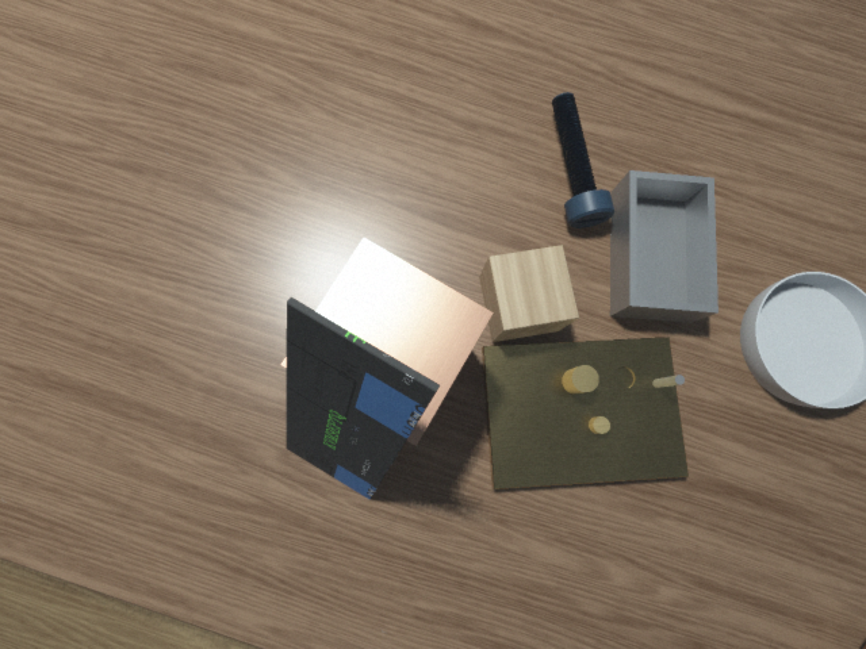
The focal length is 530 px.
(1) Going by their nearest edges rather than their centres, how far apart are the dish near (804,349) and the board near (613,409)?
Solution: Around 2.5 inches
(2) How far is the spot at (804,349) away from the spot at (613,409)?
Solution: Around 6.9 inches
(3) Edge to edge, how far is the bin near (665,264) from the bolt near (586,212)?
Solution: Around 0.2 inches
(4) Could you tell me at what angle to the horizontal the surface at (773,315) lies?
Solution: Around 0°
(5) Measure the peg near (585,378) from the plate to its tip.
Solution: Around 1.0 inches
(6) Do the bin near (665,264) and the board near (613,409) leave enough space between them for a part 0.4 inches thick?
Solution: Yes
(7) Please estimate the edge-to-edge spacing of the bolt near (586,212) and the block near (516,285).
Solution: Around 1.5 inches
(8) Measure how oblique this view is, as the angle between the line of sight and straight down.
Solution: Around 11°
